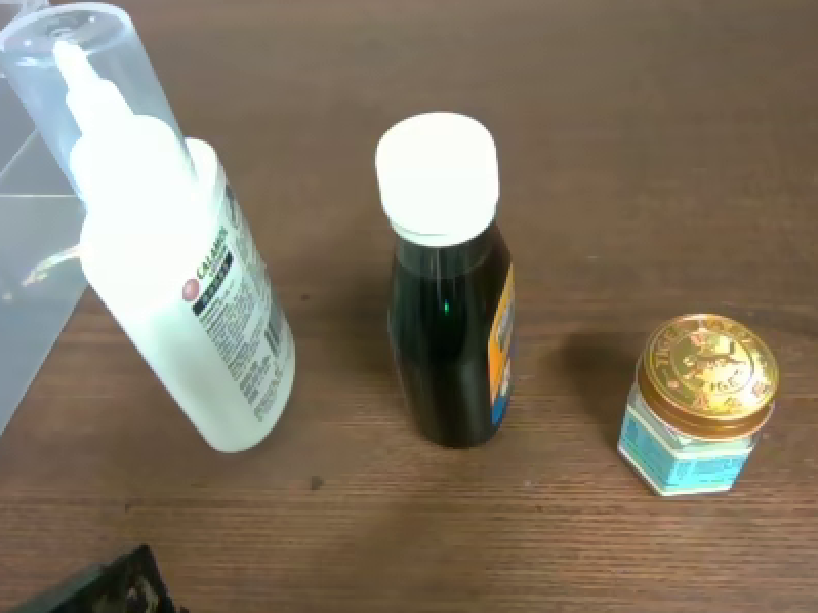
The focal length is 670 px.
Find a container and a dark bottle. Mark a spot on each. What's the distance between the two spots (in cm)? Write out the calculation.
Container: at (702, 394), depth: about 18.7 cm
Dark bottle: at (437, 175), depth: about 16.1 cm
Difference in the image plane: about 9.1 cm
Depth difference = 18.7 - 16.1 = 2.6 cm
Distance = sqrt(difference in the image plane^2 + depth difference^2) = sqrt(9.1^2 + 2.6^2) = 9.5 cm
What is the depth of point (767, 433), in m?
0.235
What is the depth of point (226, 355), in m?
0.204
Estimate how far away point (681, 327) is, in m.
0.202
